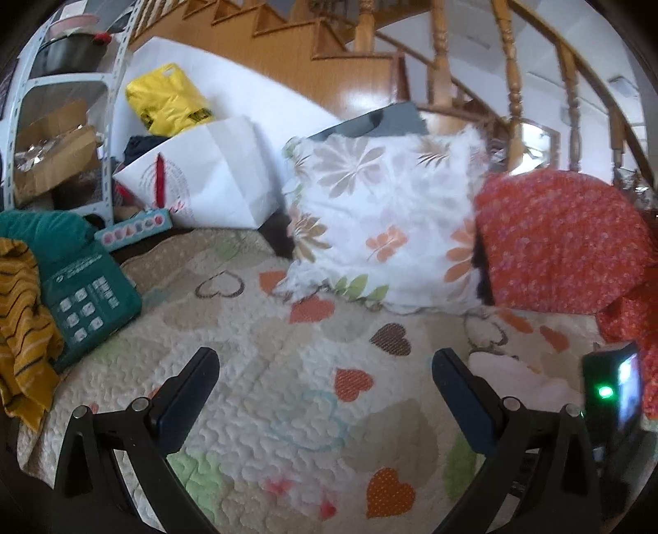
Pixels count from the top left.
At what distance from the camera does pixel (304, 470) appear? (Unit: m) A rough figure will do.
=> about 0.21 meters
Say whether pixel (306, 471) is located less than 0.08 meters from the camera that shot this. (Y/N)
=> N
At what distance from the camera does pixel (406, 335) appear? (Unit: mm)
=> about 423 millimeters
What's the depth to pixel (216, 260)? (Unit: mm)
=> about 616 millimeters
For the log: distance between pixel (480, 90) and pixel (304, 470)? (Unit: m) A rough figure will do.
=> about 2.25 meters
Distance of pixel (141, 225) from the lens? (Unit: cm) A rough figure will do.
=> about 49 centimeters
